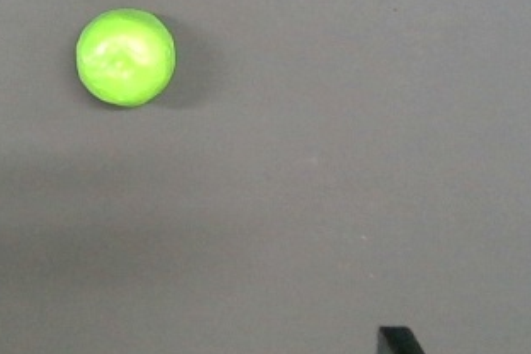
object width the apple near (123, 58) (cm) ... 7.7
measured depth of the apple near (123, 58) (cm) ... 49.4
